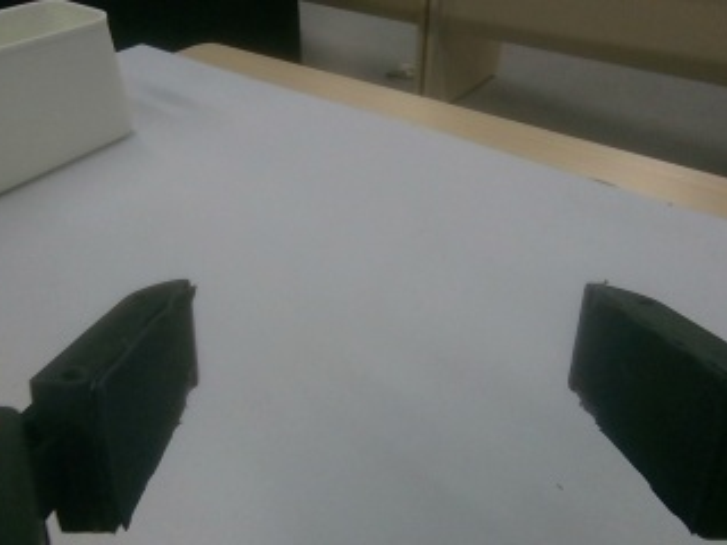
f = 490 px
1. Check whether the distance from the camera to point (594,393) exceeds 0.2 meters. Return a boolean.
false
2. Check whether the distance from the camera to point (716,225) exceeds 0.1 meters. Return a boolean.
true
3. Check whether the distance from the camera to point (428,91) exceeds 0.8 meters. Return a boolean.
true
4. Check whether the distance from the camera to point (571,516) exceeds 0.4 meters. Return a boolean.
false
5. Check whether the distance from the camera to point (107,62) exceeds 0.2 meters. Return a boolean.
true
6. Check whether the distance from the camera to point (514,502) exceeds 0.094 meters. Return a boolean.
true
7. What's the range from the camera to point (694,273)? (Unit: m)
roughly 0.291 meters
